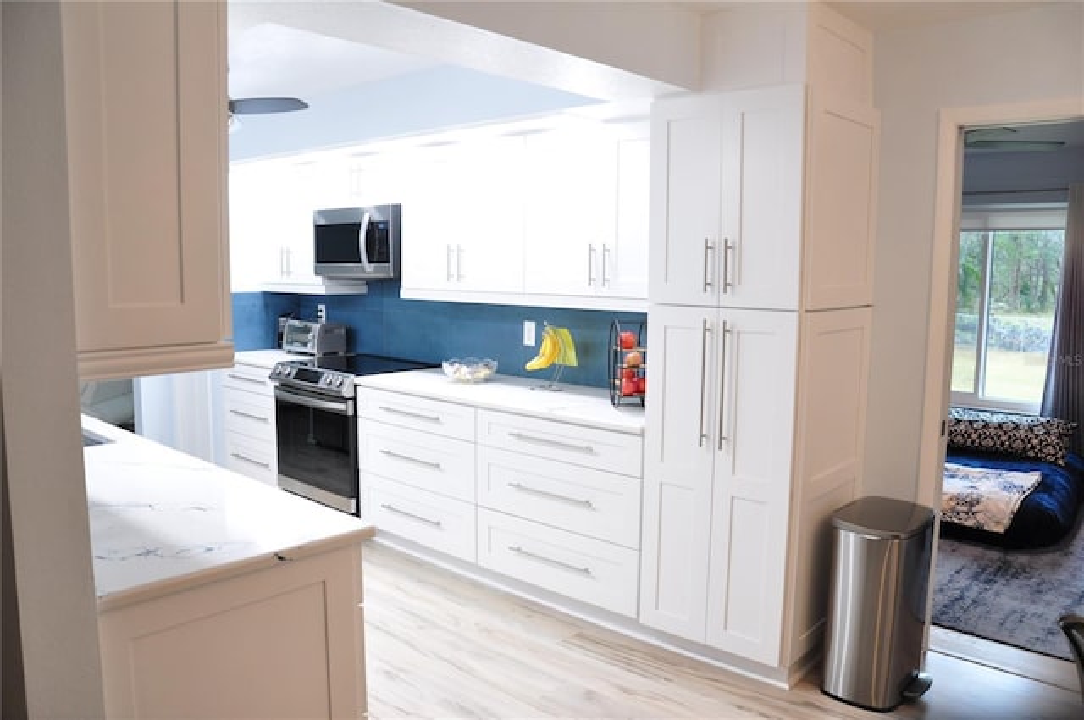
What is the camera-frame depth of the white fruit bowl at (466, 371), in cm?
433.2
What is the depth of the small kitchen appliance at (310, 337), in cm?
540.2
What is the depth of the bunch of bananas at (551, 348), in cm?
413.3
